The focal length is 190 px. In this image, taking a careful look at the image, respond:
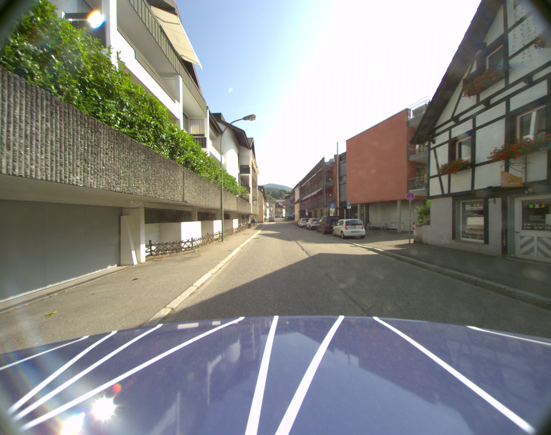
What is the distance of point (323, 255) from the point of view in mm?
8570

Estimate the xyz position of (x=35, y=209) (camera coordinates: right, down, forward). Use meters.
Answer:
(-5.57, -0.23, 4.47)

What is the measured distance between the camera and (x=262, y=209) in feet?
171

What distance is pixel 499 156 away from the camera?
6074 mm

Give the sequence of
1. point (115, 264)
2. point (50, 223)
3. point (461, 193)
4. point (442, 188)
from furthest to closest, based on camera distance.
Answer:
point (442, 188), point (461, 193), point (115, 264), point (50, 223)

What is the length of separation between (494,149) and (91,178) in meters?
11.5

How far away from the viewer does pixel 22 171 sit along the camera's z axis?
2.61 m

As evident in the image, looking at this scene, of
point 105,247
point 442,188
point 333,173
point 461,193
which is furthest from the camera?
point 333,173

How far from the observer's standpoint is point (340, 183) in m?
27.8

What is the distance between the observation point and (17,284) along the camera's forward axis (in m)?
4.13

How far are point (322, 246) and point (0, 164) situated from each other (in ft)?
36.2

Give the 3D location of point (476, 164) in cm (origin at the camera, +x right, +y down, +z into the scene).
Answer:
(752, -207, 729)

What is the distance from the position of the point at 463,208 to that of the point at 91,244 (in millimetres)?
13683

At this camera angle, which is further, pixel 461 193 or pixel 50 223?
pixel 461 193

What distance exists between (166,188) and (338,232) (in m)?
12.5

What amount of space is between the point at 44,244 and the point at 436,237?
14.0 meters

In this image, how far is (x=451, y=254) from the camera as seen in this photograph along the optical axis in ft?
26.0

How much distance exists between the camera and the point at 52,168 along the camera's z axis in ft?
9.75

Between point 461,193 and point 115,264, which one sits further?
point 461,193

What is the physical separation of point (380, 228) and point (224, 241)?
57.9 feet

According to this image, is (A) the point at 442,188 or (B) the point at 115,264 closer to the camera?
(B) the point at 115,264

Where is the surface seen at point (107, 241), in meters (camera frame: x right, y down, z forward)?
(-5.63, 0.72, 6.45)

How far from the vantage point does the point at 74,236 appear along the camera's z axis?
5316 millimetres
